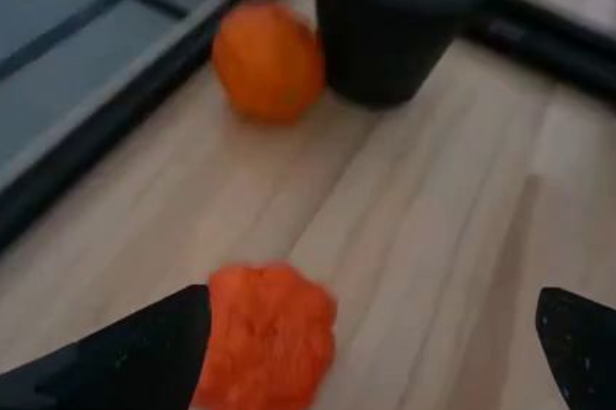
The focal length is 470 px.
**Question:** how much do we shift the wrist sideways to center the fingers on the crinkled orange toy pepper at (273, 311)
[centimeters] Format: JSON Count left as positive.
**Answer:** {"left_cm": 3.9}

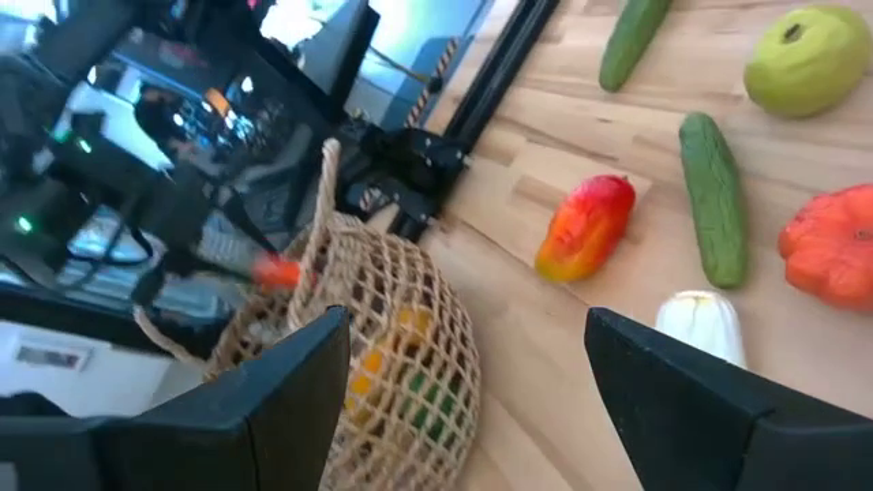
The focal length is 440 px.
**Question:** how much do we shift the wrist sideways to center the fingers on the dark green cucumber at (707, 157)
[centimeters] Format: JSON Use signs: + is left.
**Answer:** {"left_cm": -21.6}

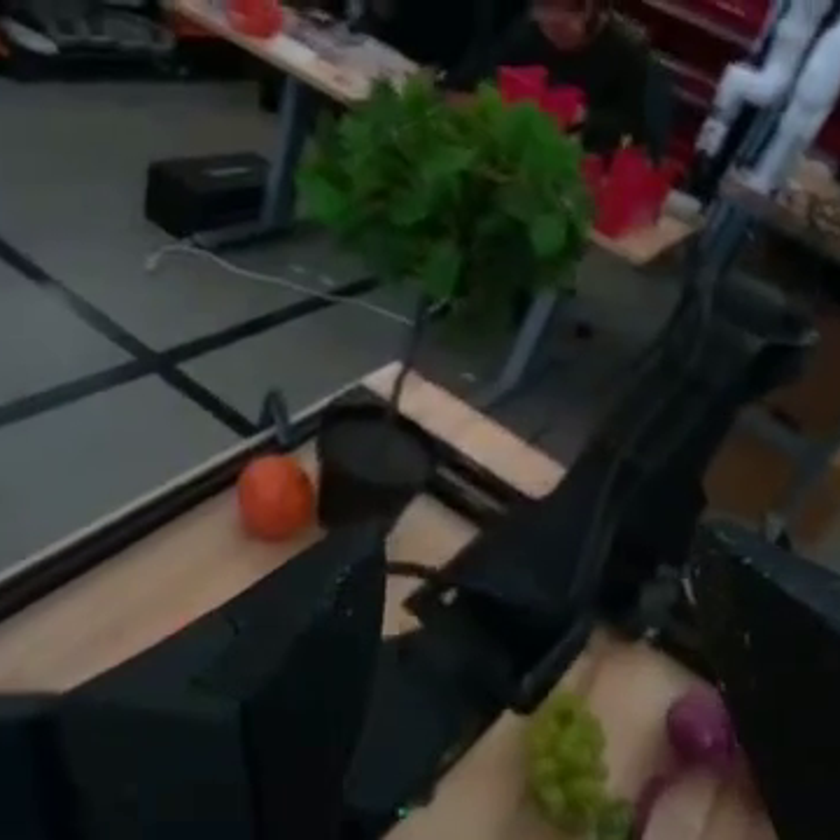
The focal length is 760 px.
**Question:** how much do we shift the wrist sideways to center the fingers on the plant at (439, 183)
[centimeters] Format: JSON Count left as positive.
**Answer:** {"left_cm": 3.8}

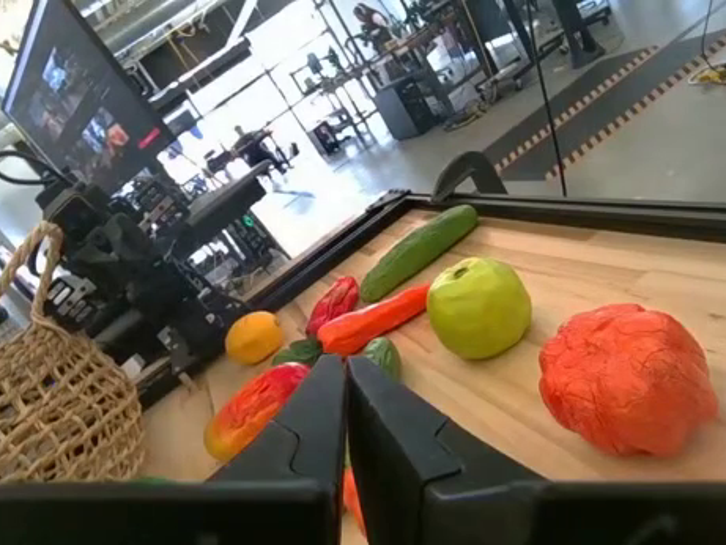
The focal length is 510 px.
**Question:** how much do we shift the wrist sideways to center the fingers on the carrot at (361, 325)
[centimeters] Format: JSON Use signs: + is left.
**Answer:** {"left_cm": -4.7}

